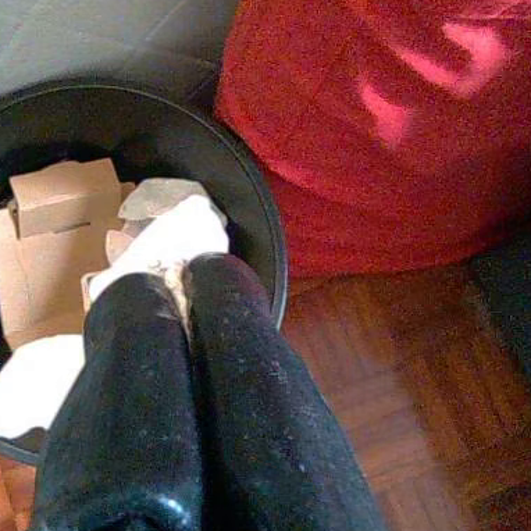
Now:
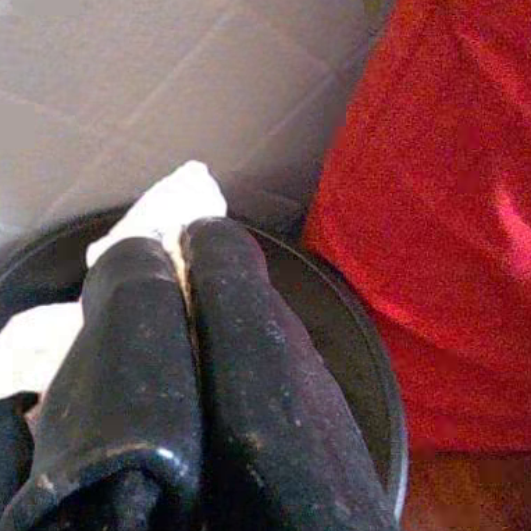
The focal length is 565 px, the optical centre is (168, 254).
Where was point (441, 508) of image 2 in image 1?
[341, 316]
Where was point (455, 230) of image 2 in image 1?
[331, 108]
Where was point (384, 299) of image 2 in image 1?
[280, 163]
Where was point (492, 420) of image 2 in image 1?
[377, 251]
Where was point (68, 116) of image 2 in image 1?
out of view
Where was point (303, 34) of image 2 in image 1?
out of view
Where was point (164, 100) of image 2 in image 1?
out of view
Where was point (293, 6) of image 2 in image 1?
out of view
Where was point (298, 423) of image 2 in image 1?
on the gripper
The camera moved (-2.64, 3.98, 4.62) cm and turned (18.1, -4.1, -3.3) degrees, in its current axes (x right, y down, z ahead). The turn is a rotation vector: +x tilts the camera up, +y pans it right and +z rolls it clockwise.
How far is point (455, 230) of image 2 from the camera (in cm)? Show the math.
In image 1: (331, 108)
Lens distortion: small
With the camera's turn undone = (331, 108) rotated by (-18.1, 4.1, 3.3) degrees = (374, 299)
Disparity in x = 374 - 455 = -81 px
Pixels from centre = 374 - 168 = 206 px
Depth = (focal length * move right - pixels from centre * move ahead) / disparity = (565 * (-2.64) - 206 * 4.62) / (-81) = (-1491.6 - 951.72) / (-81) = -2443.32 / (-81) = 30.2 cm
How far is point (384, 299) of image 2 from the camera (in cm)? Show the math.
In image 1: (280, 163)
Lens distortion: small
With the camera's turn undone = (280, 163) rotated by (-18.1, 4.1, 3.3) degrees = (323, 351)
Disparity in x = 323 - 384 = -61 px
Pixels from centre = 323 - 168 = 155 px
Depth = (focal length * move right - pixels from centre * move ahead) / disparity = (565 * (-2.64) - 155 * 4.62) / (-61) = (-1491.6 - 716.1) / (-61) = -2207.7 / (-61) = 36.2 cm
